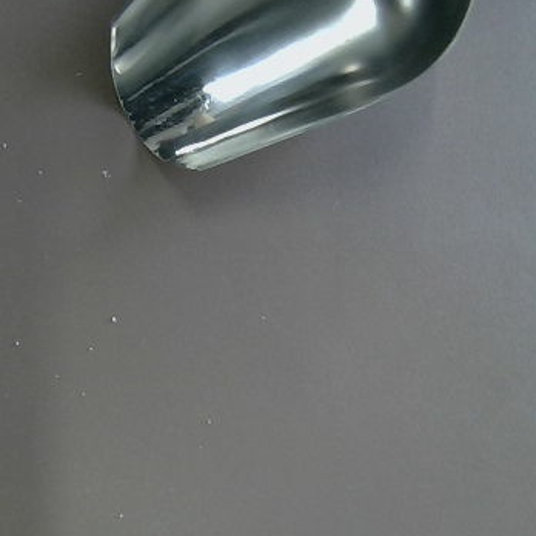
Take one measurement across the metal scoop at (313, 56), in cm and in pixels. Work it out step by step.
True size ~ 12.9 cm
Endpoints: (111, 56), (438, 56)
Size in the image = 438 - 111 = 327 px
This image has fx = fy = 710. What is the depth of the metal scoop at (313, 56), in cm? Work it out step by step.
Depth = focal length * true size / size in the image = 710 * 12.9 / 327 = 28.0 cm
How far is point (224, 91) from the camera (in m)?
0.291
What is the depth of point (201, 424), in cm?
31.9
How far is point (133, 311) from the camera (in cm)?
31.5
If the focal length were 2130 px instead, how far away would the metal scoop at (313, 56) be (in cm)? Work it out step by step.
Depth = focal length * true size / size in the image = 2130 * 12.9 / 327 = 84.0 cm
